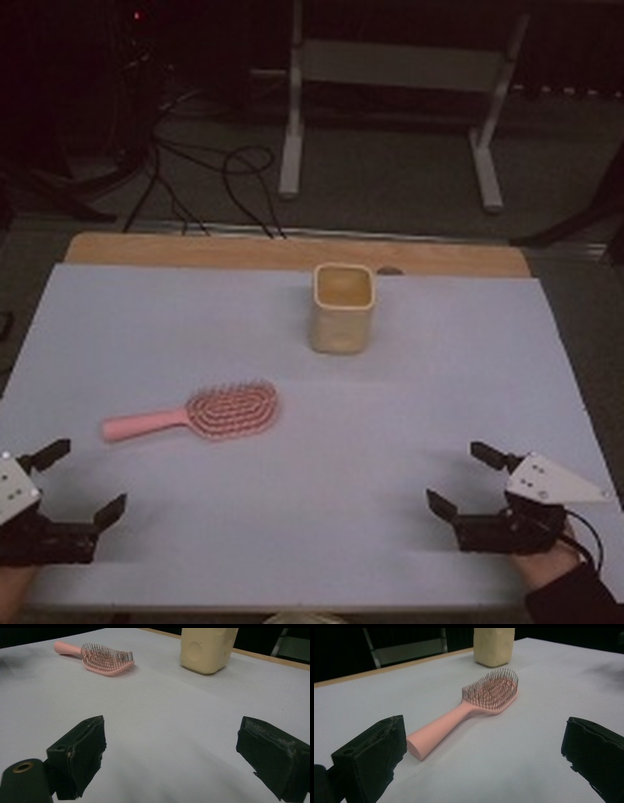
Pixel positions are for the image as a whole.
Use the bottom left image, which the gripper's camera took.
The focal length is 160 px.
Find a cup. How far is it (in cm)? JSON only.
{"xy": [208, 650], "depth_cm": 27.1}
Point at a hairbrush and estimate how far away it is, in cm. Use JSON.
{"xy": [99, 659], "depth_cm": 33.4}
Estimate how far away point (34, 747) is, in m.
0.182
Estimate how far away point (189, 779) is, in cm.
15.1
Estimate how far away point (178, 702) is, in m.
0.242
